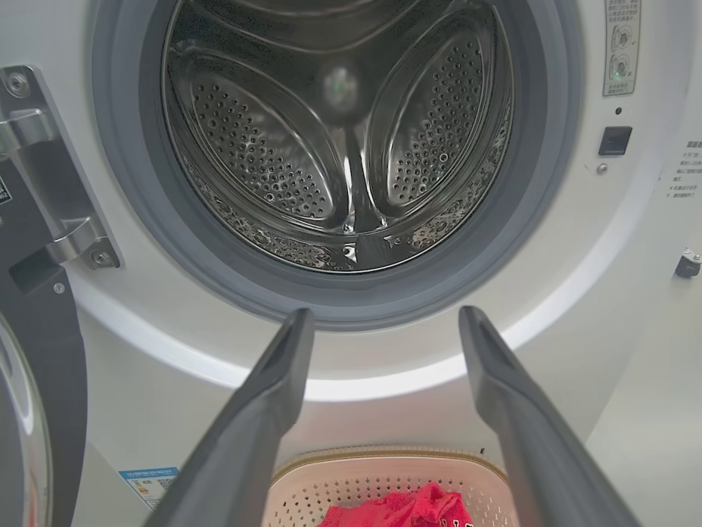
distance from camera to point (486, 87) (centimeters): 25.2
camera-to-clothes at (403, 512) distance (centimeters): 30.0
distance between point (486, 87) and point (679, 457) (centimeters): 61.1
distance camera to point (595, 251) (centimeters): 27.6
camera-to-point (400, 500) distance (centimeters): 31.4
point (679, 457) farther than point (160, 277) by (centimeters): 20.6
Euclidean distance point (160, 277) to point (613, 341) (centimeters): 37.9
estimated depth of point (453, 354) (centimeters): 29.0
